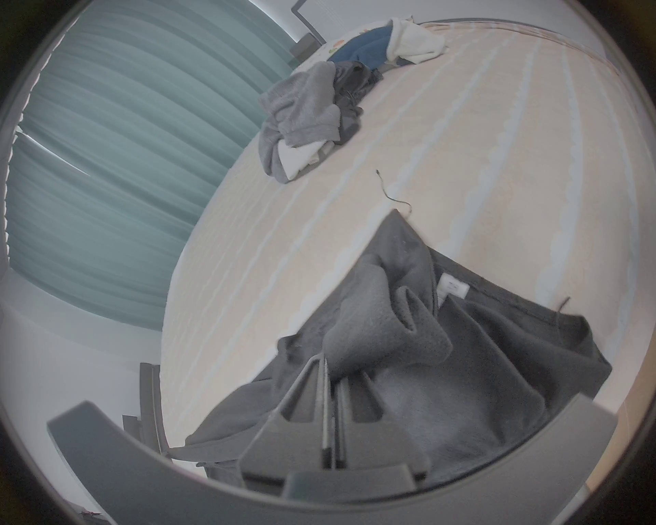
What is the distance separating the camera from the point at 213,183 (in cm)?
119.1

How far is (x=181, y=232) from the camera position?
49.71 inches

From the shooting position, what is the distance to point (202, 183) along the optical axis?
1.146 m

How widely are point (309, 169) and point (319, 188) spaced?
0.067 metres

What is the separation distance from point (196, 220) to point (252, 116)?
95.7 centimetres

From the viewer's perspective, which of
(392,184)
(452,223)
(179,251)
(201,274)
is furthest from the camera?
(179,251)

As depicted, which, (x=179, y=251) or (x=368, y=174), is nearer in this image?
(x=368, y=174)

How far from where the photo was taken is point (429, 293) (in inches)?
4.22

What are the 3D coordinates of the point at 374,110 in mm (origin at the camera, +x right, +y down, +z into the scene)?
(81, -262, 240)

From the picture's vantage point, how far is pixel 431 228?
133mm

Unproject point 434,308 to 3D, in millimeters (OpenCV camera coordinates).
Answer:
(71, 30, 104)

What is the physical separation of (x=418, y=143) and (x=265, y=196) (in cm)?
30.4

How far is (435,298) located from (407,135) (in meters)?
0.198

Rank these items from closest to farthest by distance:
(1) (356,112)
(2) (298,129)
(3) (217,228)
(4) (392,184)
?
(4) (392,184) < (2) (298,129) < (1) (356,112) < (3) (217,228)

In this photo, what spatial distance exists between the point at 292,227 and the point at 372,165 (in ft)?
0.447

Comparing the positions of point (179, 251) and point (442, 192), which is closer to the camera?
point (442, 192)

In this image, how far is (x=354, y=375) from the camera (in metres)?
0.071

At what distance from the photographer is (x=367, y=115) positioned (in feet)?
0.803

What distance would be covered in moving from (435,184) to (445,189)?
12 mm

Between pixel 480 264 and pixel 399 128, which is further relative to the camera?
pixel 399 128

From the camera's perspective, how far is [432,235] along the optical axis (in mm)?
131

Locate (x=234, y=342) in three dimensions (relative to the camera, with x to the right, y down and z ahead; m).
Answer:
(-0.149, 0.128, 0.250)

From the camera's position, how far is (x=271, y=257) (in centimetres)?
25.8
